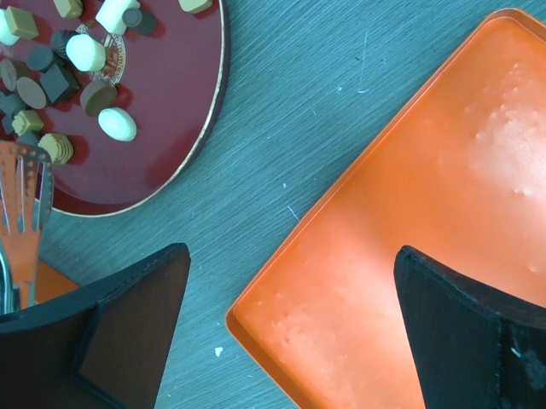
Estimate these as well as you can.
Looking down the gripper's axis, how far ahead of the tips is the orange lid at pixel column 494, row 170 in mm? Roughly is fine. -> 102
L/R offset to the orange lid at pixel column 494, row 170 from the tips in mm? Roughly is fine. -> 142 to the right
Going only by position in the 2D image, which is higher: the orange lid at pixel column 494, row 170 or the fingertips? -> the orange lid at pixel column 494, row 170
